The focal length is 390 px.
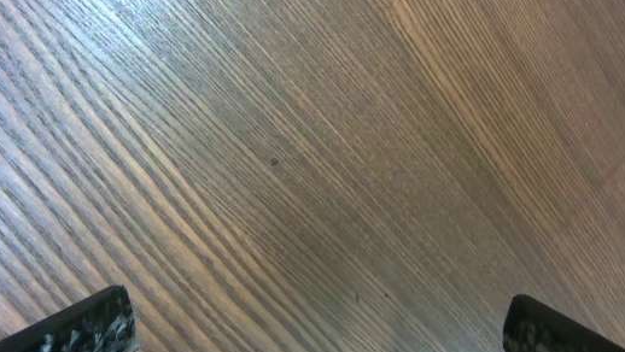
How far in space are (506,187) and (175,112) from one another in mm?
174

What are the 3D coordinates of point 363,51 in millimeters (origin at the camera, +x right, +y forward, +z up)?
(25, 187, 60)

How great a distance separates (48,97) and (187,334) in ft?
0.366

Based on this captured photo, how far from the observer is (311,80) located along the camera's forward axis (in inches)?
7.11

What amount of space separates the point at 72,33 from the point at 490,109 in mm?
198

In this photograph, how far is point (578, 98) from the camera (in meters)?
0.224

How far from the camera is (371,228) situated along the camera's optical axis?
192 millimetres

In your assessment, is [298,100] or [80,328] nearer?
[80,328]

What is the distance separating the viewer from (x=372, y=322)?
0.194m

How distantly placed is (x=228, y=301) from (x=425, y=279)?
0.325 ft

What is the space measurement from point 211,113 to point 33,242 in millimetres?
85

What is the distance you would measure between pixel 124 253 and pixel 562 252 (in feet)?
0.769

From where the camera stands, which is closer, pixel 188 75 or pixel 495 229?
pixel 188 75

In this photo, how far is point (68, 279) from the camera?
0.517 feet

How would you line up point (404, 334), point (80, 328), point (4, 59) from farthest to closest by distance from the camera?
point (404, 334)
point (4, 59)
point (80, 328)

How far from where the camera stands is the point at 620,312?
0.789 feet

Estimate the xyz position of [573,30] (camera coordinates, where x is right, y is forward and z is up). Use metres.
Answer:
(0.153, 0.221, 0.085)

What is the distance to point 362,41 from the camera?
18.6cm

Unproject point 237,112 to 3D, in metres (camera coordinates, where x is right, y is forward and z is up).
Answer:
(-0.033, 0.172, 0.028)

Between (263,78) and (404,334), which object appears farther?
(404,334)

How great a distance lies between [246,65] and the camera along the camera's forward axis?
172 millimetres

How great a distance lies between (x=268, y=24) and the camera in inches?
6.85

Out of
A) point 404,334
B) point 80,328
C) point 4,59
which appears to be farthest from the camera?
point 404,334
